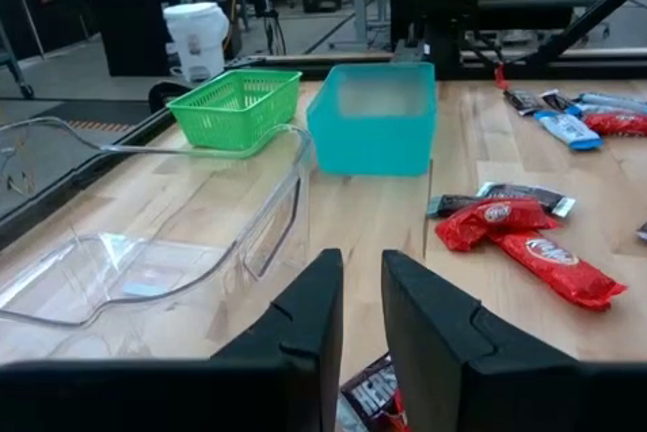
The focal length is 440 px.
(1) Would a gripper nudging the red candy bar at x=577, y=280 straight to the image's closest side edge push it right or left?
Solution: right
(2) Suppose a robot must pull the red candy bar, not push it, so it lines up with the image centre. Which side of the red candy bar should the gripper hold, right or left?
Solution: left
